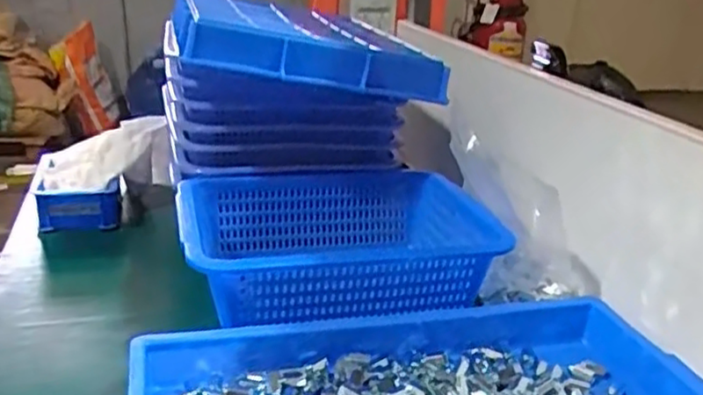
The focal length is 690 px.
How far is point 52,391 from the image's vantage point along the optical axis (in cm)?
55.0

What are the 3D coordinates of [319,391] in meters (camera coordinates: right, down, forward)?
(-0.025, 0.154, 0.546)

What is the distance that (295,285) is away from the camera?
59.6cm

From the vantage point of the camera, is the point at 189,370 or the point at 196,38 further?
the point at 196,38

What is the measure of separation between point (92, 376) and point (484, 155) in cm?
41.6

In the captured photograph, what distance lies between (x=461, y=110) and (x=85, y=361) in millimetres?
424

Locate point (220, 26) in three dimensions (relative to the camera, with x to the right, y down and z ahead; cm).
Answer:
(-12.7, -16.5, 66.3)

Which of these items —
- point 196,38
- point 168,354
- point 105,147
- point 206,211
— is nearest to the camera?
point 168,354

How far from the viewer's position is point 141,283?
0.71m

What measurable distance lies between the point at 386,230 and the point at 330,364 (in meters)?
0.26

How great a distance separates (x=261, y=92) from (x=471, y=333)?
33.0 cm

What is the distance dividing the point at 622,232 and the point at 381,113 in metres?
0.28

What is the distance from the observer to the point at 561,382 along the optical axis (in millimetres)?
569

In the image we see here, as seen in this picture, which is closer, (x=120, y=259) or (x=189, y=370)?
(x=189, y=370)

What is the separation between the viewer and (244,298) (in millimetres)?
584

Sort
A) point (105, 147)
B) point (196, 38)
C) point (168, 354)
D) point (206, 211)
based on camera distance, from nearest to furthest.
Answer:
point (168, 354)
point (196, 38)
point (206, 211)
point (105, 147)

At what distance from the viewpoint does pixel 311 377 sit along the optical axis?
1.830 feet

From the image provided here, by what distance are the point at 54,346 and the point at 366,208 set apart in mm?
360

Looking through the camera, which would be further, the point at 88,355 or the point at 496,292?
the point at 496,292

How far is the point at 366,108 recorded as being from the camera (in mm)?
750

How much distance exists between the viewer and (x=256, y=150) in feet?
2.47

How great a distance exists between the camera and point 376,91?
0.73 m

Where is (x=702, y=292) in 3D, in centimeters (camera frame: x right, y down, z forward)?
(26.9, 7.3, 52.7)
